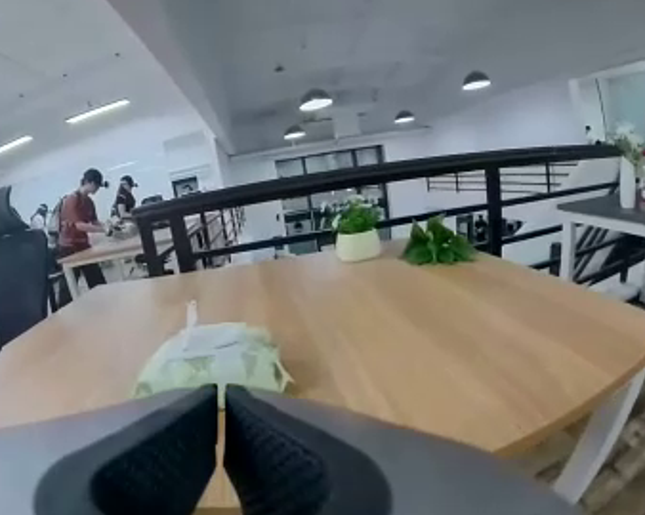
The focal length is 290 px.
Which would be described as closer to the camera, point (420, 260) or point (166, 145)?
point (420, 260)

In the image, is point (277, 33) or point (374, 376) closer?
point (374, 376)

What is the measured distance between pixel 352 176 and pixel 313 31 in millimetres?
4062

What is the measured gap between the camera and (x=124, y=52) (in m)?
3.123

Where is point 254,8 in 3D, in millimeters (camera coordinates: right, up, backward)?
(-629, 3206, -2954)

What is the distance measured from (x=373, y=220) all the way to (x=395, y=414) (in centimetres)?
62.8

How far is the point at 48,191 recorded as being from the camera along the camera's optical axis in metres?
3.870

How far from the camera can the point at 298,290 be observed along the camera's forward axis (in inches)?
25.93

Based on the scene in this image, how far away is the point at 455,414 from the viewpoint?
11.01 inches

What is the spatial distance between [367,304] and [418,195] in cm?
723.8

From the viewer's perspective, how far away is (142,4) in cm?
106.3

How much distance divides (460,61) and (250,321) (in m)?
6.778

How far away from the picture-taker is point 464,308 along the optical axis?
50.3cm

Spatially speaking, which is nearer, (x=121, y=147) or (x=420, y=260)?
(x=420, y=260)

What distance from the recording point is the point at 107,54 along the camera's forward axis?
2979mm

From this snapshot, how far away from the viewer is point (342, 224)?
0.804 meters

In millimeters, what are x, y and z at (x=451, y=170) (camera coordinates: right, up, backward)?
(555, 354, -1228)
